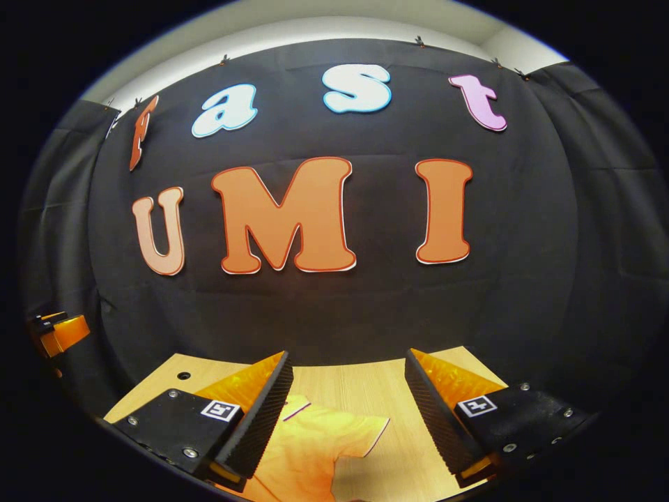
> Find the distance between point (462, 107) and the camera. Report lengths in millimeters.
Approximately 440 millimeters.
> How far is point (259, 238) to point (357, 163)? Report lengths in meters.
Approximately 0.306 meters.
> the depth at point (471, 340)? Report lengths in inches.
Approximately 23.6 inches.
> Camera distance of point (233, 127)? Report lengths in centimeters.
Approximately 47.3 centimeters.
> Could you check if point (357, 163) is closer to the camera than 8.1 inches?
No.
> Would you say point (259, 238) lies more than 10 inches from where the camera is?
Yes.
